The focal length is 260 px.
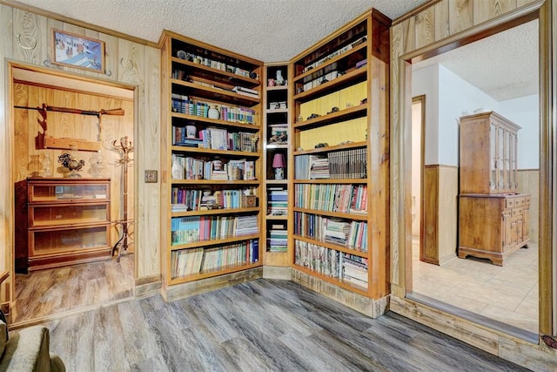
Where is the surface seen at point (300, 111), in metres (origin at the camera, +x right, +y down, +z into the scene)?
(0.27, -0.90, 3.13)

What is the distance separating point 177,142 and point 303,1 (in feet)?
5.61

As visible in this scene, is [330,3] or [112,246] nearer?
[330,3]

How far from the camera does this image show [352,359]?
1.69 metres

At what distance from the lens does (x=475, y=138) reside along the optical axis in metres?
3.70

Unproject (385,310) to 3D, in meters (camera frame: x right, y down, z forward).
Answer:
(0.95, 1.10, 2.29)

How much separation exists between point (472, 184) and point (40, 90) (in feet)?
20.6

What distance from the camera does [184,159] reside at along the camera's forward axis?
2703 mm

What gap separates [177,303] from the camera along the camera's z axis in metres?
2.48

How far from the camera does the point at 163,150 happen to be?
2.64 metres

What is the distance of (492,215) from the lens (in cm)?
349

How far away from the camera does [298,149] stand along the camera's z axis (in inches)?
120

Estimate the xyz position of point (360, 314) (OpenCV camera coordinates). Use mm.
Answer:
(723, 1125, 2271)

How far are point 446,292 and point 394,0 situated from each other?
269cm

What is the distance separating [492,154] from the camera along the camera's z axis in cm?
368

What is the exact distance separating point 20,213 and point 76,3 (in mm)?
2918

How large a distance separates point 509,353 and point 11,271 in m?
3.72

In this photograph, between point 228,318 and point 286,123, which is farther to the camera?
point 286,123

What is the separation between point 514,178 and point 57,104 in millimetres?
7496

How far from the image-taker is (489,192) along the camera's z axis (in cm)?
358

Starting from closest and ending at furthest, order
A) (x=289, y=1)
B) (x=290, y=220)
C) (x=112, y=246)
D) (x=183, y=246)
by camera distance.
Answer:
(x=289, y=1)
(x=183, y=246)
(x=290, y=220)
(x=112, y=246)

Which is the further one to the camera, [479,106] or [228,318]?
[479,106]

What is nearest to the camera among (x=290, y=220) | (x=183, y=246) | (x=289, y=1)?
(x=289, y=1)
